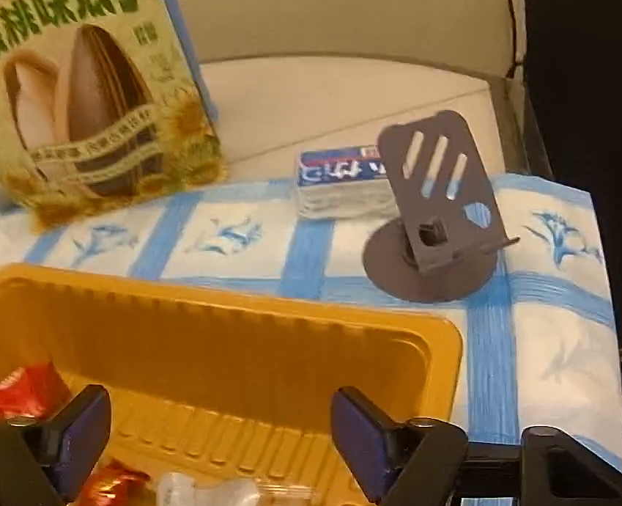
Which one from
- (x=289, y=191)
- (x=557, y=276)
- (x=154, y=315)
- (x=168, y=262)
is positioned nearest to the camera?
(x=154, y=315)

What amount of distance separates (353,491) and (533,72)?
0.631 metres

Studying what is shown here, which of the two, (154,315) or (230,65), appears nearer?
(154,315)

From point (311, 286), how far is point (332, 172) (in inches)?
3.56

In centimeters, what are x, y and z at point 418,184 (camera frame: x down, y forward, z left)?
(-3.7, 29.7, -6.0)

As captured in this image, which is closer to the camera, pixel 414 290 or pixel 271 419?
pixel 271 419

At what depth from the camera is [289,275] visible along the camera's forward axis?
0.358 m

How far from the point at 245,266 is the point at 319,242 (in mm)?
54

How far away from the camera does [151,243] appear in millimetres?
412

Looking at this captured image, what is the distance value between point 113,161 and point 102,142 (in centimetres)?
2.0

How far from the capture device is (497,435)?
0.799 feet

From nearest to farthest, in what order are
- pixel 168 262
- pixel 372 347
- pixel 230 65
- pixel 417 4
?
pixel 372 347 → pixel 168 262 → pixel 230 65 → pixel 417 4

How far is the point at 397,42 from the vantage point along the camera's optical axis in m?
0.997

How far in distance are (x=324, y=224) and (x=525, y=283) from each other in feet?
0.491

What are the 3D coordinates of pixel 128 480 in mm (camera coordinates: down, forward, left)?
(107, 231, 83)

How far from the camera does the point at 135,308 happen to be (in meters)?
0.266

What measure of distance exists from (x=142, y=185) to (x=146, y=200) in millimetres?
15

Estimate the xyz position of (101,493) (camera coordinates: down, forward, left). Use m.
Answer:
(0.112, 0.224, 0.094)

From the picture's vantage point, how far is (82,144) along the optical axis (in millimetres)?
411

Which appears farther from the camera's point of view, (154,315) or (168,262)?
(168,262)

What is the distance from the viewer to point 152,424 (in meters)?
0.277

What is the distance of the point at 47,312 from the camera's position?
0.295 metres

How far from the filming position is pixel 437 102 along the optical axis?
20.58 inches
